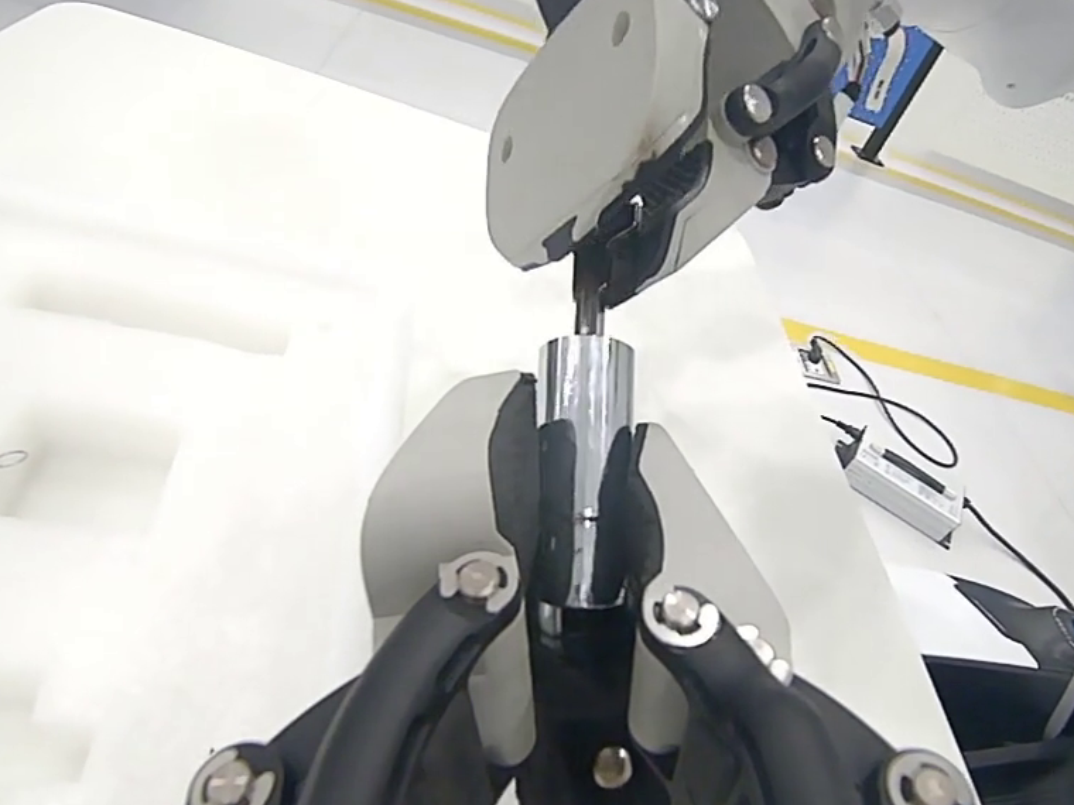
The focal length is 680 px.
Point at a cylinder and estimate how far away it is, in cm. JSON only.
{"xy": [582, 397], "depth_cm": 12.1}
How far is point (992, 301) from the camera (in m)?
2.437
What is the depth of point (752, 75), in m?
0.150
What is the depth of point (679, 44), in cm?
10.8
